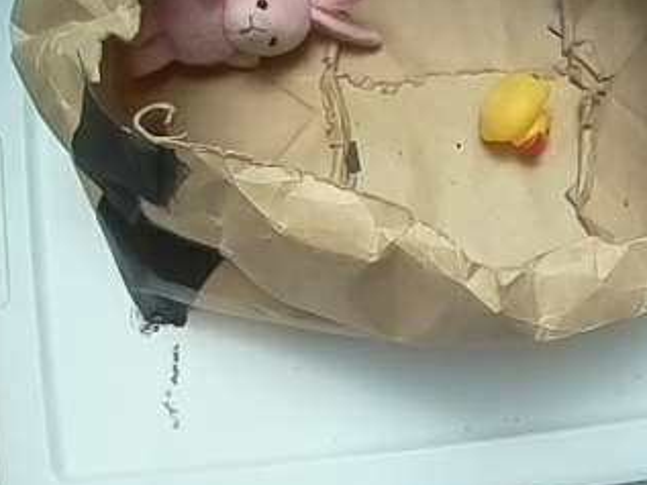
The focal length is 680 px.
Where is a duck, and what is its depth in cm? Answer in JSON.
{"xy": [517, 111], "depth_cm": 27.8}
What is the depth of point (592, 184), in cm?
29.1
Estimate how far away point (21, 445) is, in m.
0.291
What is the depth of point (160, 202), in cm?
19.1
